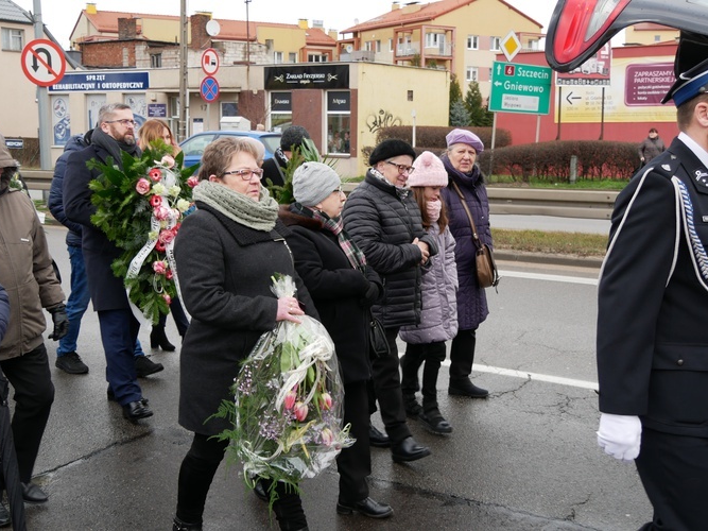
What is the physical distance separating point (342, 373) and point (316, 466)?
68 centimetres

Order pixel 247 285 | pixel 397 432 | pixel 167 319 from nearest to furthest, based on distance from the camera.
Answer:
pixel 247 285
pixel 397 432
pixel 167 319

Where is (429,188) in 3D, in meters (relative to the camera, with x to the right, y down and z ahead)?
(0.48, -0.49, 5.59)

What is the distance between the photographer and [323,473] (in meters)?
5.06

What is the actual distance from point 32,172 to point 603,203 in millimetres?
11438

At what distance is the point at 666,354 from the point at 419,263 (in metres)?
2.45

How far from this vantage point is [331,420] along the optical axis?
3.86 meters

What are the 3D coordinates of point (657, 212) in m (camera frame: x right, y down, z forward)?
(1.00, -0.17, 2.90)

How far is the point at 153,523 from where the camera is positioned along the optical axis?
4.41m

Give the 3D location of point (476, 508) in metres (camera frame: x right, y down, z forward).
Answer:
(0.63, 1.25, 4.55)

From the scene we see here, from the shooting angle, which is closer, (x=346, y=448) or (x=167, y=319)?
(x=346, y=448)

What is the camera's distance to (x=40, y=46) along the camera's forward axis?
15196 mm

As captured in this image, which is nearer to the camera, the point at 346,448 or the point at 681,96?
the point at 681,96

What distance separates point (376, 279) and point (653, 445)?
1970mm

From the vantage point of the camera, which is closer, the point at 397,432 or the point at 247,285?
the point at 247,285

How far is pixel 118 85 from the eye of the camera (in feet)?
69.9

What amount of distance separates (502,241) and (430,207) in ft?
24.3

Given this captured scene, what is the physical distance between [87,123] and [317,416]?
122ft

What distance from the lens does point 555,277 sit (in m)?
10.8

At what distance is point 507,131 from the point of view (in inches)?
1479

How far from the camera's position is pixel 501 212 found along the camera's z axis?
1687cm

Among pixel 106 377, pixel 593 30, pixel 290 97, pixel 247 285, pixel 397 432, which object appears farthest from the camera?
pixel 290 97

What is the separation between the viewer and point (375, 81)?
116 feet
